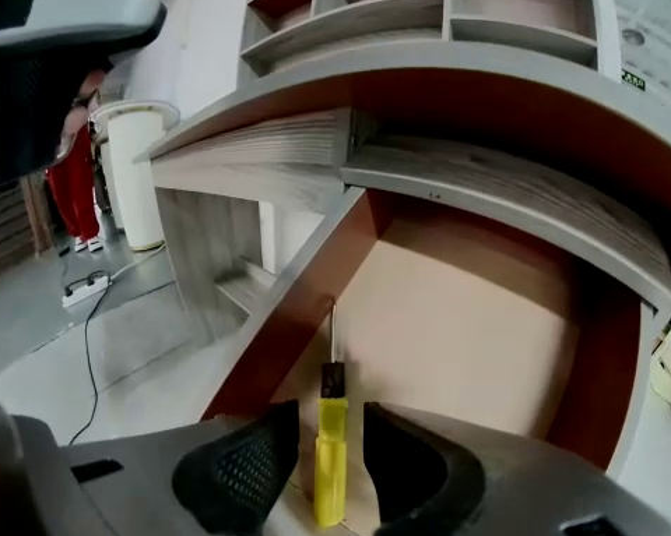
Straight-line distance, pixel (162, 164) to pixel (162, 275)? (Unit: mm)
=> ~515 millimetres
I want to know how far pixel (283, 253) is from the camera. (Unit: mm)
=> ~817 millimetres
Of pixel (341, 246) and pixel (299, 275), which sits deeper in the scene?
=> pixel (341, 246)
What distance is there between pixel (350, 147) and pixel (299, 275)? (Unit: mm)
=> ~93 millimetres
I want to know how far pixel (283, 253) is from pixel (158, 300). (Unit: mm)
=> ~498 millimetres
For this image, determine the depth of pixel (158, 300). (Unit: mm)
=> ~608 millimetres
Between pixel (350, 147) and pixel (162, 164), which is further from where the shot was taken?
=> pixel (162, 164)
